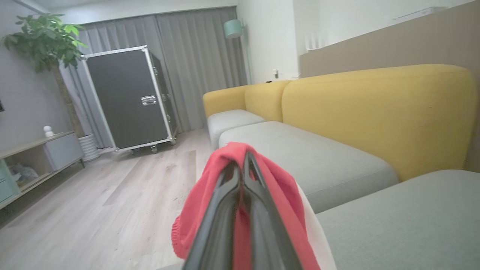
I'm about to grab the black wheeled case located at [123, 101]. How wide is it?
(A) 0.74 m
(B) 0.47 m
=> A
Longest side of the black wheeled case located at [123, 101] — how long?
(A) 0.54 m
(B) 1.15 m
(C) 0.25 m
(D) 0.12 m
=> B
